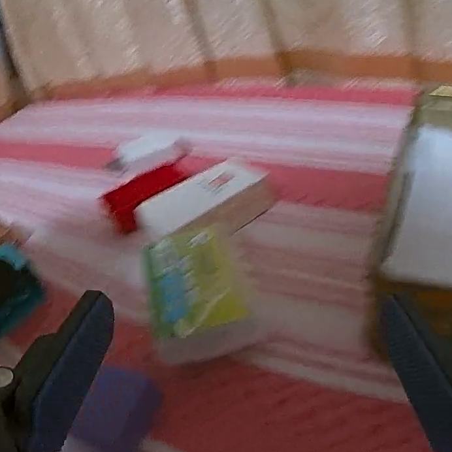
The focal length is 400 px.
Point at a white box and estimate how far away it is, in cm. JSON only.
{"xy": [227, 195], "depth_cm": 24.7}
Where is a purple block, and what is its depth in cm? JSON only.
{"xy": [122, 402], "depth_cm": 14.4}
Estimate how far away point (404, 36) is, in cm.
37.8
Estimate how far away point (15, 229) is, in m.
0.30
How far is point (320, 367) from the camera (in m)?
0.17
